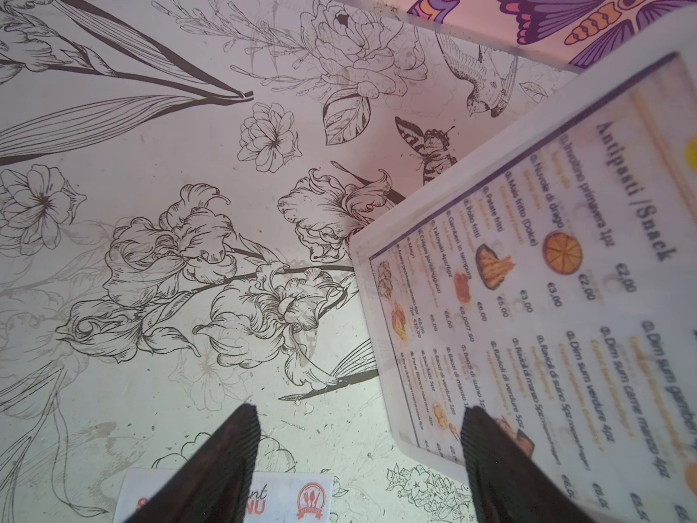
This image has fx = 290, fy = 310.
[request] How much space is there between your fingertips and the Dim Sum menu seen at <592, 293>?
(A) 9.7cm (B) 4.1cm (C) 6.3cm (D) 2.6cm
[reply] A
